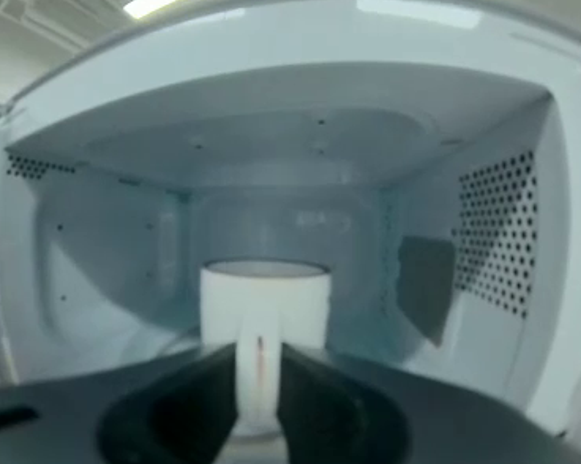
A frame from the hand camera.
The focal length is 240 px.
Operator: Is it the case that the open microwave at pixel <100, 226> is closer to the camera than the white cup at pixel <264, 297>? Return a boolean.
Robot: False
